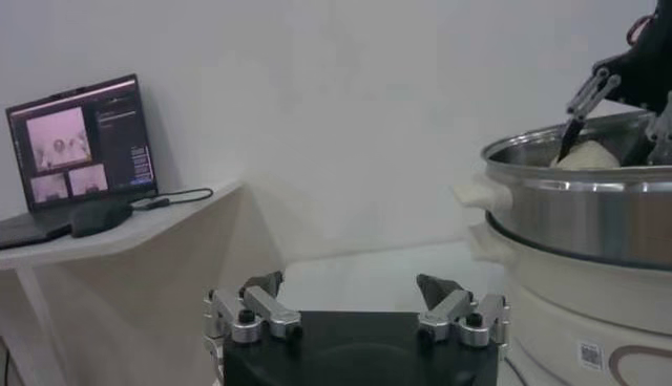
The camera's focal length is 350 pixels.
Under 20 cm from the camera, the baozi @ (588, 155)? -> no
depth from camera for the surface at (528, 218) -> approximately 29.3 cm
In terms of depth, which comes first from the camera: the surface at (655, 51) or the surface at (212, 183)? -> the surface at (655, 51)
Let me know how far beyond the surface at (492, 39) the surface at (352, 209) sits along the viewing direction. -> approximately 11.8 cm
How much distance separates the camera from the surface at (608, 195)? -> approximately 23.3 cm
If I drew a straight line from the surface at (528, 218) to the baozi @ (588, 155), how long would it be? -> approximately 15.5 cm
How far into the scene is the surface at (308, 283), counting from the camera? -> approximately 65.9 cm
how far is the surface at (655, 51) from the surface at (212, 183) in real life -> approximately 72.5 cm
